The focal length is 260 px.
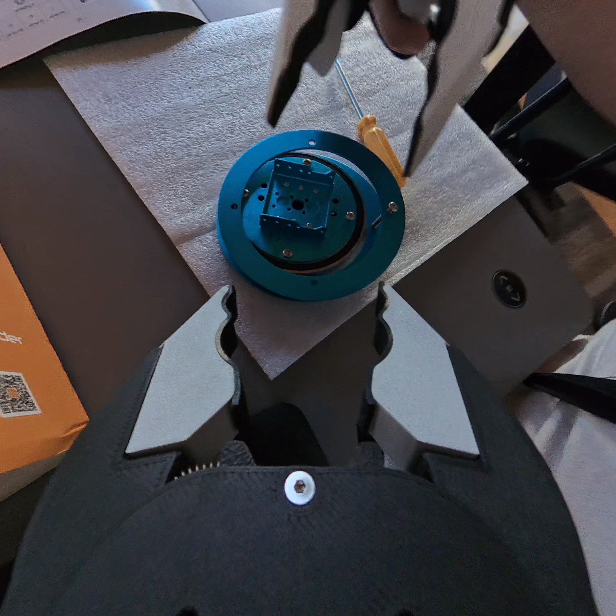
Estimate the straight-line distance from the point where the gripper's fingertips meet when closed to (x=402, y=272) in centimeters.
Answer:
8.8

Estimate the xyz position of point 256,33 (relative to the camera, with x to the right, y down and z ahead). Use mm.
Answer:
(-46, -249, 234)

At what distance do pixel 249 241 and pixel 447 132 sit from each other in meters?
0.235

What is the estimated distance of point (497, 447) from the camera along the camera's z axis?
60mm

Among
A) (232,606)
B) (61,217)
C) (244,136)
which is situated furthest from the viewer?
(244,136)

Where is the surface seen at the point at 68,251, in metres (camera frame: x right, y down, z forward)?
(-0.146, -0.035, 0.158)

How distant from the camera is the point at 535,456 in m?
0.059

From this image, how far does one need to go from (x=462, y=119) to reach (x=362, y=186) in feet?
0.572

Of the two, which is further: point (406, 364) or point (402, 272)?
point (402, 272)

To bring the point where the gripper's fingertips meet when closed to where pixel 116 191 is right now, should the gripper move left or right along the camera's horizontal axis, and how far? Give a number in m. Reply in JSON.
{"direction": "left", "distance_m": 0.128}

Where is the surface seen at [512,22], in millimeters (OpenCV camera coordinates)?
(884, -1235, 1117)

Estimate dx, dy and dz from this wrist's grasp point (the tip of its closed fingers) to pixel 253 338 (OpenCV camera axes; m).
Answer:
(-0.034, 0.034, 0.012)

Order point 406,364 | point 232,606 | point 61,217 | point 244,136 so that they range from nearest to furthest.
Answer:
point 232,606
point 406,364
point 61,217
point 244,136

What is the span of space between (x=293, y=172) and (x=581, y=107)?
1.161 meters

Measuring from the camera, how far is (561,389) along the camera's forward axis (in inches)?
7.38

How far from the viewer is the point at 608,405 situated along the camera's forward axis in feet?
0.527

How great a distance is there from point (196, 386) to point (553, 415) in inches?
9.49

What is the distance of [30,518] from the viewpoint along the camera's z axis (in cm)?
12.4

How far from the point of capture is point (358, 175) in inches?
7.48

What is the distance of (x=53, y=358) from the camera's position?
0.136 metres

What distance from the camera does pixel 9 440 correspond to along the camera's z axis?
0.087 metres

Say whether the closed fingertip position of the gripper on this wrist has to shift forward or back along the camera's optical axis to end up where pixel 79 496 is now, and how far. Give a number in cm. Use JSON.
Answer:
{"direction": "back", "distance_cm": 10.0}

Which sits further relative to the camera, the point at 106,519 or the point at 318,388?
the point at 318,388

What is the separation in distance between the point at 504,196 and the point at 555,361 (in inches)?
6.13

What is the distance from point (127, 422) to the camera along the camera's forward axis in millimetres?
66

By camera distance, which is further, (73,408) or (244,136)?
(244,136)

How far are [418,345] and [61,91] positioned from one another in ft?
0.940
